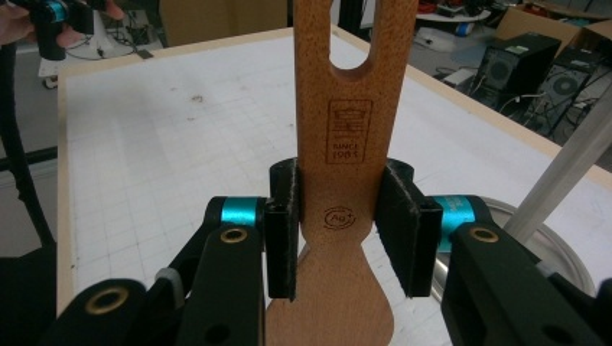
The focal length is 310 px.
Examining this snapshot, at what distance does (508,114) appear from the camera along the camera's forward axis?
1.587 meters

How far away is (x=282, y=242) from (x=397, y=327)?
0.654 feet

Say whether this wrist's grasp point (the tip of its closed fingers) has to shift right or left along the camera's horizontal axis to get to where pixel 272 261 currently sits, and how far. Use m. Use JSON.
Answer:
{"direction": "left", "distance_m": 0.017}

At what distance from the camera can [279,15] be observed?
195.6cm

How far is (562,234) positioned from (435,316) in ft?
0.547

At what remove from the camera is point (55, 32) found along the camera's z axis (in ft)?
1.037

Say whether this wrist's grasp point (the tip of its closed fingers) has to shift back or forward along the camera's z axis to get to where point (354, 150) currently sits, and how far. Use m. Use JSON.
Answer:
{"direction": "back", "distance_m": 0.026}

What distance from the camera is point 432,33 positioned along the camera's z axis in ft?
8.559

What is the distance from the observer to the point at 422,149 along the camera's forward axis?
39.0 cm

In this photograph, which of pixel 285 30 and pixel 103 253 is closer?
pixel 103 253

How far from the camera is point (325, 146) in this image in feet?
0.281

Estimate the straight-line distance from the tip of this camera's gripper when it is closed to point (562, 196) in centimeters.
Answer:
19.1

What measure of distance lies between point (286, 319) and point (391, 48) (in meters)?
0.097

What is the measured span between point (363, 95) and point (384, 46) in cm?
1.2

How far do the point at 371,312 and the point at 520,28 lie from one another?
9.088 ft

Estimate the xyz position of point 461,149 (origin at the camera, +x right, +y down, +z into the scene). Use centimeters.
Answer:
(19.5, -2.9, 39.2)

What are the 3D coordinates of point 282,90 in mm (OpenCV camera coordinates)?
(-37, -130, 495)

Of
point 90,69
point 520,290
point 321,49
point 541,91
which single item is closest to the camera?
point 520,290

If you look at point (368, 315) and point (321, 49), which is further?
point (368, 315)

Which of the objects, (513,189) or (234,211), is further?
(513,189)

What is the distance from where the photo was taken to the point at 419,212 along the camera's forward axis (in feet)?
0.231

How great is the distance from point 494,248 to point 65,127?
501mm

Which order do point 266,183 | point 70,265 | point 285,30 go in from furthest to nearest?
point 285,30, point 266,183, point 70,265

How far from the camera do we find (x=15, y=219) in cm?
104.0

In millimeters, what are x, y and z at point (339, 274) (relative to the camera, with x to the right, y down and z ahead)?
(12, 35, 109)

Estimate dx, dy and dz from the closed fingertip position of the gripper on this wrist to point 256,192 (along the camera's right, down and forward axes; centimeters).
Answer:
(-6.0, 1.4, 21.5)

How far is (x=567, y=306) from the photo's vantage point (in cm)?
4.8
